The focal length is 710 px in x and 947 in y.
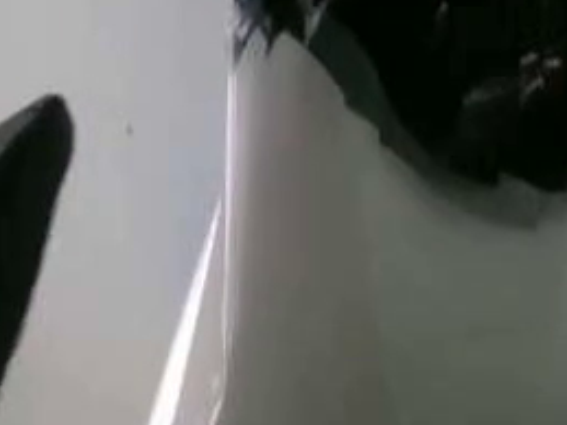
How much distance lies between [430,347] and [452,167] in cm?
4.3

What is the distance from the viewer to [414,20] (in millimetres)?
128

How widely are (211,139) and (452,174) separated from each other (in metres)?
0.08

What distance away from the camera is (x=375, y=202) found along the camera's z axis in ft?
0.52

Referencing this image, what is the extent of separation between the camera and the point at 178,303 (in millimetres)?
243

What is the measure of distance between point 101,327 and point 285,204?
0.476ft

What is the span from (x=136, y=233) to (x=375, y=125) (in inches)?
4.95

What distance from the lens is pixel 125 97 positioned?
22.6cm

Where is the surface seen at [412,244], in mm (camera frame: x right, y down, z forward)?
(29, 5, 162)

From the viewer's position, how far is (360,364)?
17.3 cm

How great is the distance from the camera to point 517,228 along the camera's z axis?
14.8cm

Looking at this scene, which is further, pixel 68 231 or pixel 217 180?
pixel 68 231

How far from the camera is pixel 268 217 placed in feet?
0.51

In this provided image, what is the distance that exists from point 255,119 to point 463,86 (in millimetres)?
43

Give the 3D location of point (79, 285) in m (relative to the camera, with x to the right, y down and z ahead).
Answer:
(-0.079, 0.021, 0.278)

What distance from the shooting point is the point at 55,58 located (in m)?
0.24

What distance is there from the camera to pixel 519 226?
0.484 feet

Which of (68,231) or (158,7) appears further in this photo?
(68,231)

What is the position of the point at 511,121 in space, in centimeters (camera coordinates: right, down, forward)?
(4.1, -1.2, 12.9)
